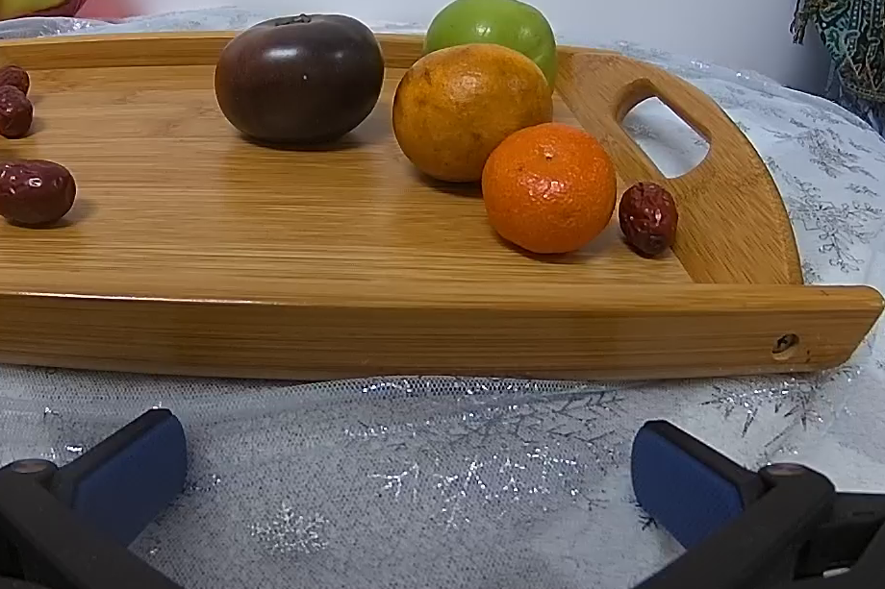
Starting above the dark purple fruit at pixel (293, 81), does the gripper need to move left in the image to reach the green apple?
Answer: No.
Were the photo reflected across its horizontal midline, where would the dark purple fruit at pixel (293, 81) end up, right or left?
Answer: Left.
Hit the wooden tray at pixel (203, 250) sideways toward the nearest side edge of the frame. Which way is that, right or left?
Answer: Left.
